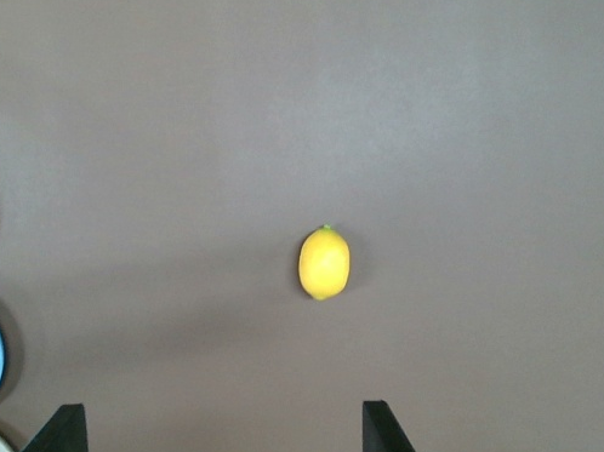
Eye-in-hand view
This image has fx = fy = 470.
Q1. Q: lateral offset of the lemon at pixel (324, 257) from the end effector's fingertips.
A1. right by 0.095 m

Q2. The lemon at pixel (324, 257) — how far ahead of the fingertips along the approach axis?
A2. 0.397 m

